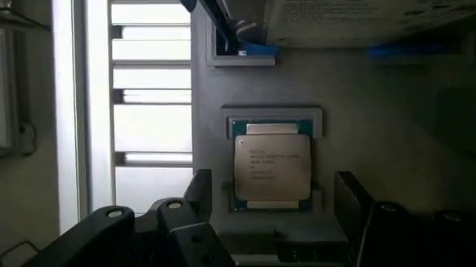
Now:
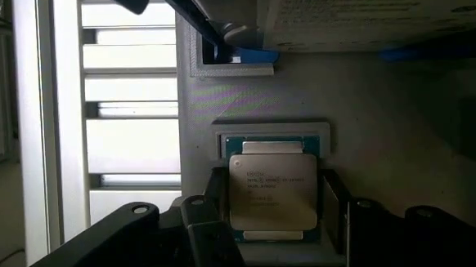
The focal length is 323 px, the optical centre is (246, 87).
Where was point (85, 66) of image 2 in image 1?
[113, 58]
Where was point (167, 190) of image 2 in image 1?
[180, 167]
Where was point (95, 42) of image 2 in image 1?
[121, 37]
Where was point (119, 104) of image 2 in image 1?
[141, 91]
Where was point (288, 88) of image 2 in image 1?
[287, 79]
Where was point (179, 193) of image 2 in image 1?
[190, 170]
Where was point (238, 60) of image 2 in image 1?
[244, 53]
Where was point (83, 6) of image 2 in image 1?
[112, 5]
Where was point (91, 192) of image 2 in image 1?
[116, 168]
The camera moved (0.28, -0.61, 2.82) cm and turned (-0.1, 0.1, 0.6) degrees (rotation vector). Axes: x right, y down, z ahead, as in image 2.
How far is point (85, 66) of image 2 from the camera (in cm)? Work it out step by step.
In image 1: (113, 58)
Lens distortion: small
With the camera's turn undone = (113, 58) rotated by (0.1, -0.1, -0.6) degrees = (112, 59)
Disparity in x = 112 - 85 = 27 px
Pixels from centre = 112 - 246 = -134 px
Depth = (focal length * move right - pixels from centre * move ahead) / disparity = (323 * 0.28 - (-134) * 2.82) / 27 = (90.44 - (-377.88)) / 27 = 468.32 / 27 = 17.3 cm
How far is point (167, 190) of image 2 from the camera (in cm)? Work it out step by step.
In image 1: (180, 167)
Lens distortion: small
With the camera's turn undone = (180, 167) rotated by (0.1, -0.1, -0.6) degrees = (180, 167)
Disparity in y = 167 - 190 = -23 px
Pixels from centre = 167 - 87 = 80 px
Depth = (focal length * move down - pixels from centre * move ahead) / disparity = (323 * (-0.61) - 80 * 2.82) / (-23) = (-197.03 - 225.6) / (-23) = -422.63 / (-23) = 18.4 cm
